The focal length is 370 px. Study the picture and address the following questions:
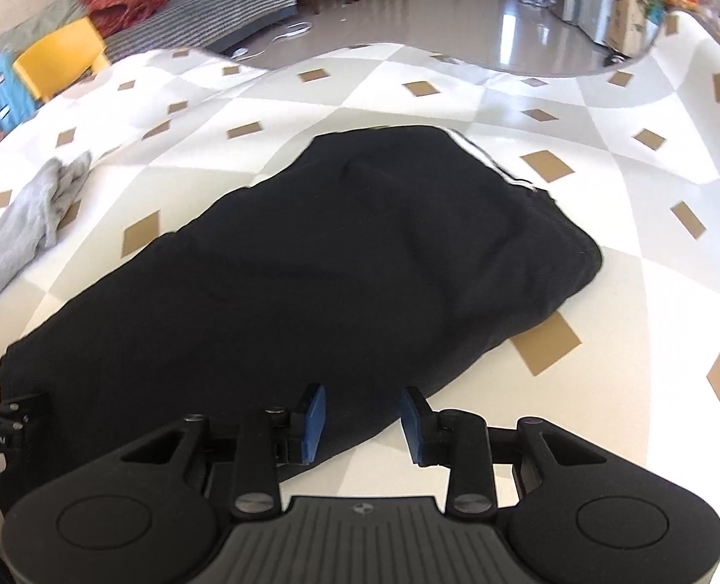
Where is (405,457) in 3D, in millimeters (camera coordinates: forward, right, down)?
(183, 24, 89)

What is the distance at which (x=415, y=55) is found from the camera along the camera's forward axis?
1.897 feet

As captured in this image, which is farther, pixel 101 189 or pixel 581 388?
pixel 101 189

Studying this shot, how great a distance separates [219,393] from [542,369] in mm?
184

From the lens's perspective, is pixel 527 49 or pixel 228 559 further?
pixel 527 49

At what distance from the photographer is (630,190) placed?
0.291 meters

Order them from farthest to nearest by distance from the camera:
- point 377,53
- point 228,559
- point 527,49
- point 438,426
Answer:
point 527,49
point 377,53
point 438,426
point 228,559

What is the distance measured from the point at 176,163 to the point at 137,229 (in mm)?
105

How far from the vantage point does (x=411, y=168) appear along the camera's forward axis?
0.253m

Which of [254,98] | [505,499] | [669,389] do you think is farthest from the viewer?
[254,98]

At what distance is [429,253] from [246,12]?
6.036 feet

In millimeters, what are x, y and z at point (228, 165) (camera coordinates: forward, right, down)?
(353, -136, -133)

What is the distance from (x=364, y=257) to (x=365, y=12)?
7.649 feet

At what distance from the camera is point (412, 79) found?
1.636ft

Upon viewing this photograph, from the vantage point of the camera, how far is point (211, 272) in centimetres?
20.3

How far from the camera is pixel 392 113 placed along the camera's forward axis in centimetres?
43.3

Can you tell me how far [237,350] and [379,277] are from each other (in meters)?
0.091

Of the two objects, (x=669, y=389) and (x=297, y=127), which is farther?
(x=297, y=127)

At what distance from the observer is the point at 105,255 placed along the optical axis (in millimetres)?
302

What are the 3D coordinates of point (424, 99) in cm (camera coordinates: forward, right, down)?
(45.8, 8.8, -26.7)

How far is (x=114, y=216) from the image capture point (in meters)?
0.334

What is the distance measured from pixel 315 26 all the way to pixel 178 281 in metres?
2.043

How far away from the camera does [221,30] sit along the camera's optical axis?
124.0cm
